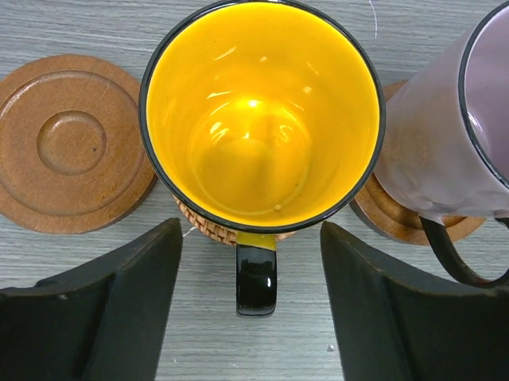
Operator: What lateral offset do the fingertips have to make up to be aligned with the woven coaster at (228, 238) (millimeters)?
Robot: 14 to the left
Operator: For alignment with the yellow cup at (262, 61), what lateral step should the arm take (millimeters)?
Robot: 6 to the right
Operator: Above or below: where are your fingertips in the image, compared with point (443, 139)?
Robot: below
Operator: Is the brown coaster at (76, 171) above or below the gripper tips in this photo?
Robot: above
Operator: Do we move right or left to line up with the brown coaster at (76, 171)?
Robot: left
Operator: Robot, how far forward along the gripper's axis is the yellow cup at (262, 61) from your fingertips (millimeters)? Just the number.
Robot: 50
